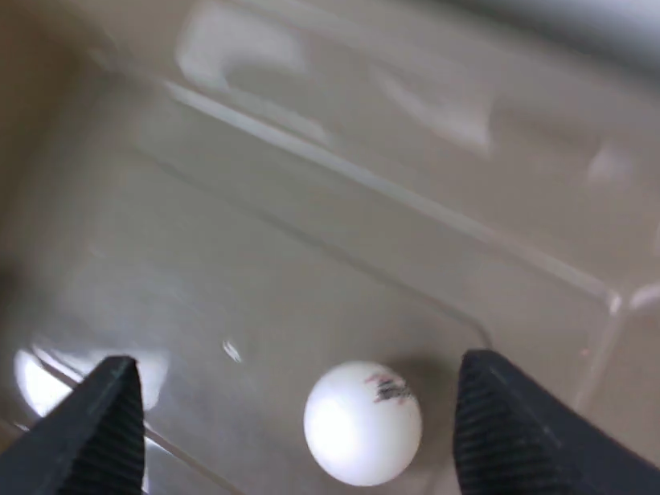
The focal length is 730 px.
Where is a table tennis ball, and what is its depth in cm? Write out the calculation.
Position in the image: (362, 417)
Opposite edges: (304, 423), (421, 423)
Size in pixels = 421 − 304 = 117 px
True size ≈ 3.9 cm
Depth = focal length × true size / size in pixels = 730 × 3.9 / 117 = 24.3 cm
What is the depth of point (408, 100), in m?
0.237
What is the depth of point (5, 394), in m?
0.316
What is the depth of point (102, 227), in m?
0.314
